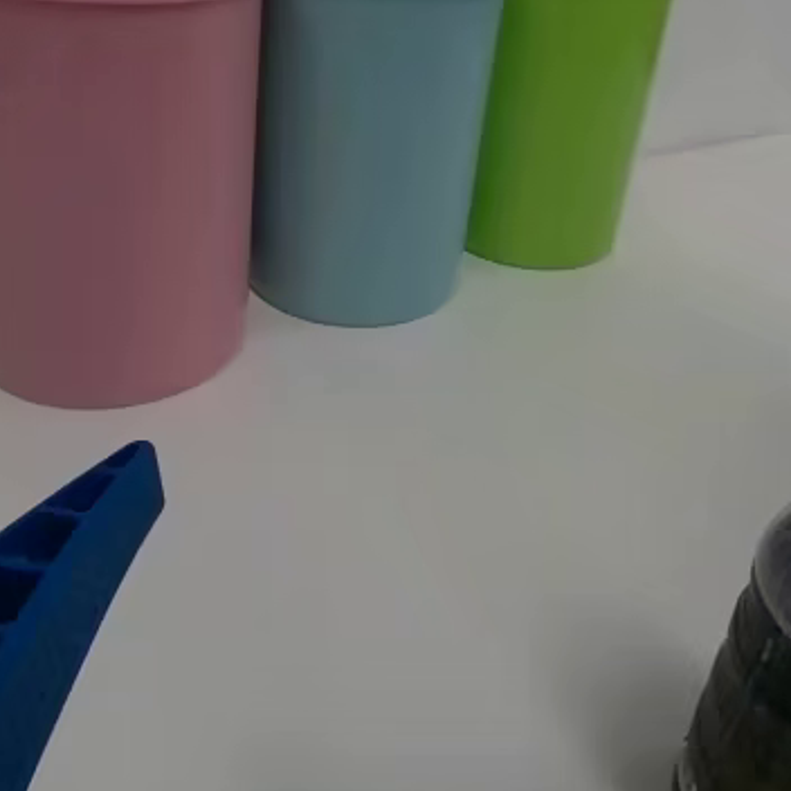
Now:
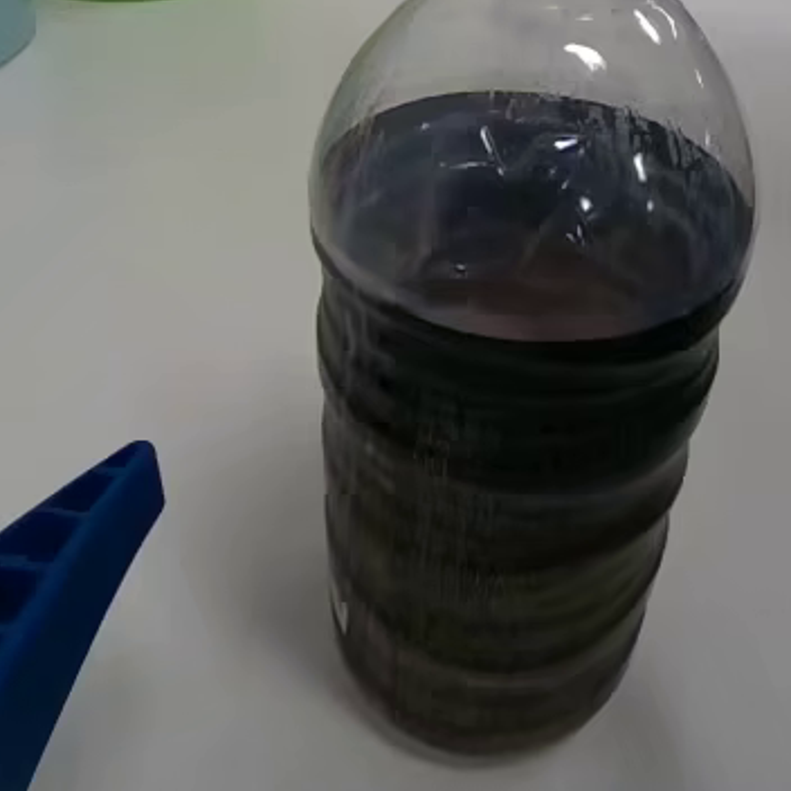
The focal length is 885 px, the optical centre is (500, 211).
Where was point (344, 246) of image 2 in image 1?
[783, 609]
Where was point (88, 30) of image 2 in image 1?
[495, 283]
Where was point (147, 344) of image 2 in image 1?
[546, 560]
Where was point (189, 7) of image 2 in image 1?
[564, 276]
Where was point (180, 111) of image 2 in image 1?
[561, 372]
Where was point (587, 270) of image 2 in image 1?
out of view
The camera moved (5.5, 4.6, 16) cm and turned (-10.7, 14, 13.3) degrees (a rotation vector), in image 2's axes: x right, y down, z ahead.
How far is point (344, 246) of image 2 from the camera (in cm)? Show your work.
Match in image 1: (783, 609)
Lens distortion: small
With the camera's turn undone = (783, 609) rotated by (10.7, -14, -13.3) degrees = (606, 366)
Disparity in x = 606 - 344 = 262 px
Pixels from centre = 606 - 500 = 106 px
Depth = (focal length * move right - pixels from centre * move ahead) / disparity = (885 * 5.5 - 106 * 16) / 262 = (4867.5 - 1696) / 262 = 3171.5 / 262 = 12.1 cm
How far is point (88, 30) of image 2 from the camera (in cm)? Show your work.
Match in image 1: (495, 283)
Lens distortion: small
With the camera's turn undone = (495, 283) rotated by (10.7, -14, -13.3) degrees = (273, 143)
Disparity in x = 273 - 88 = 185 px
Pixels from centre = 273 - 500 = -227 px
Depth = (focal length * move right - pixels from centre * move ahead) / disparity = (885 * 5.5 - (-227) * 16) / 185 = (4867.5 - (-3632)) / 185 = 8499.5 / 185 = 45.9 cm
